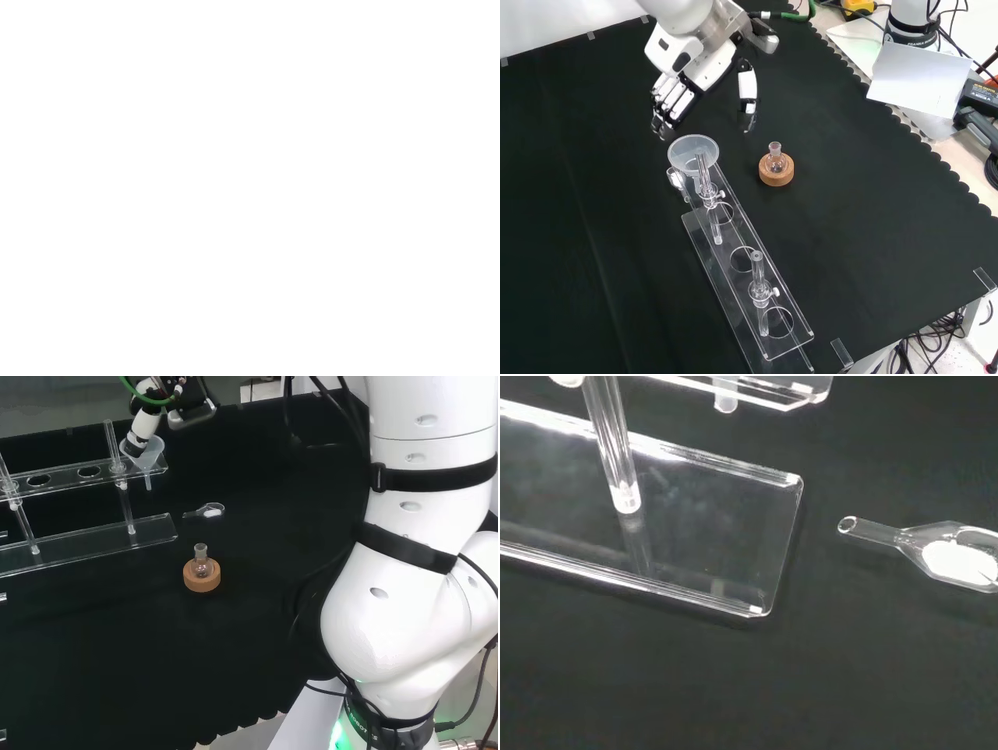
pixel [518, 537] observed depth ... 0.384 m
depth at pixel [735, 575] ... 0.383 m
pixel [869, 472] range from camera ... 0.419 m
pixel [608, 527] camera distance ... 0.390 m
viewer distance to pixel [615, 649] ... 0.361 m
